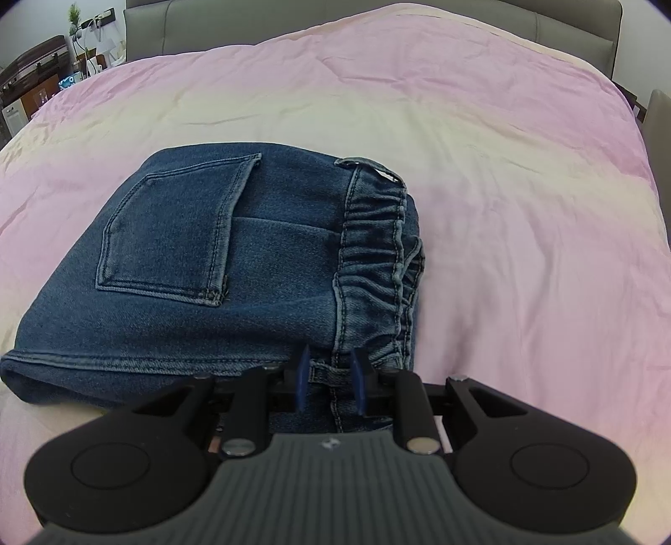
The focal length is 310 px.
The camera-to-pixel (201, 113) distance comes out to 0.396 meters.
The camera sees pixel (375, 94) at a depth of 0.405 meters.
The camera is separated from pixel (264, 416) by 0.068 meters.
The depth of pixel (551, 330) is 0.192 meters.
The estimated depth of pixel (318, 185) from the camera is 0.207 meters.
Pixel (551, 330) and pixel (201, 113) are 0.514 meters apart.
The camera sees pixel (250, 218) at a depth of 0.190 meters.
